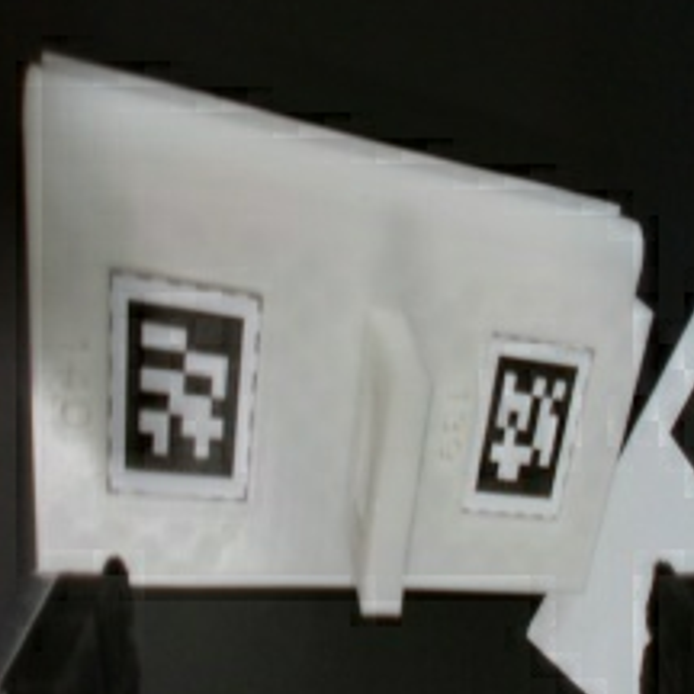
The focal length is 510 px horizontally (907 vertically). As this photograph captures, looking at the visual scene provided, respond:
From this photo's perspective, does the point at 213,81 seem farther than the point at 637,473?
No

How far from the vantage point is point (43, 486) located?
0.095 m

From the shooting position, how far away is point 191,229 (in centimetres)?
9.0

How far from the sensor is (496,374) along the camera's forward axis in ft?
0.362

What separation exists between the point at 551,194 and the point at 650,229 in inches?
1.35

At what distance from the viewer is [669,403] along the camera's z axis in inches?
5.52

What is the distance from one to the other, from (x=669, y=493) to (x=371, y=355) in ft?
0.350

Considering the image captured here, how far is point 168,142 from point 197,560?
48 mm

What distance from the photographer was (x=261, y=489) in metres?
0.105

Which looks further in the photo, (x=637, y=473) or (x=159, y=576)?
(x=637, y=473)

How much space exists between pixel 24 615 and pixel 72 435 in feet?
0.124

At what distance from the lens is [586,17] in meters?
0.108

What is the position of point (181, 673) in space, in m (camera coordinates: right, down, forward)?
(-0.040, 0.045, 0.126)

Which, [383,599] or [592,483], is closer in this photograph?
[383,599]

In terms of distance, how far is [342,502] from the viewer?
4.30 inches

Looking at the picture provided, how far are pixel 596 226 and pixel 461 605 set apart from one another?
6.8 centimetres

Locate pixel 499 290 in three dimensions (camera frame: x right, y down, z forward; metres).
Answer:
(0.032, -0.007, 0.106)

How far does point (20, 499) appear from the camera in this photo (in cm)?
10.7

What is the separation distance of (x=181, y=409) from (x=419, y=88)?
6.0 centimetres

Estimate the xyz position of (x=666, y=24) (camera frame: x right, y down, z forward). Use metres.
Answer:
(0.072, -0.041, 0.113)

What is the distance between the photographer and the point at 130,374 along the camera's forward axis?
0.093m
